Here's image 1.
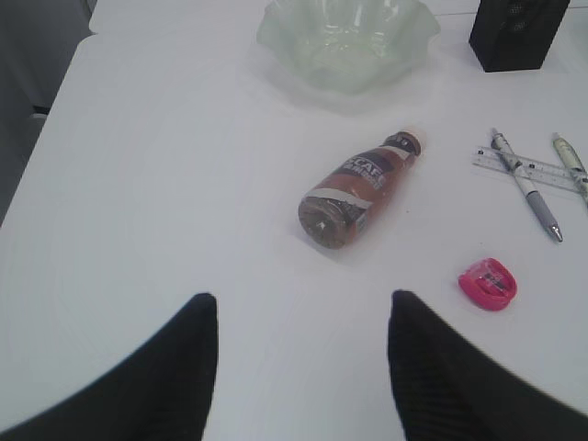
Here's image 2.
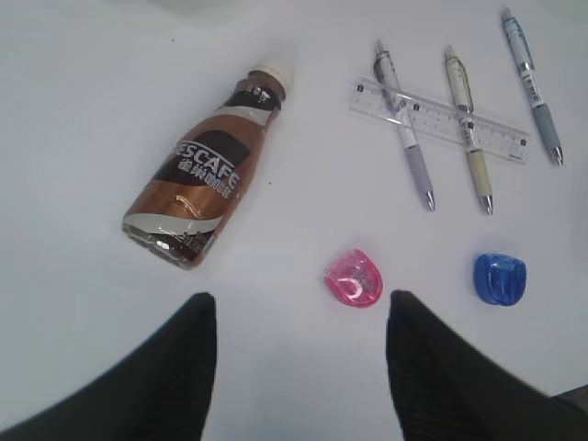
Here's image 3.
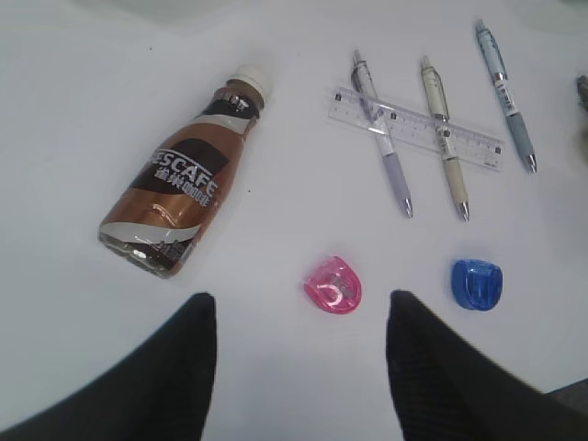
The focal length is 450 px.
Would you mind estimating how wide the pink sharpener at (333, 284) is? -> Roughly 42 millimetres.
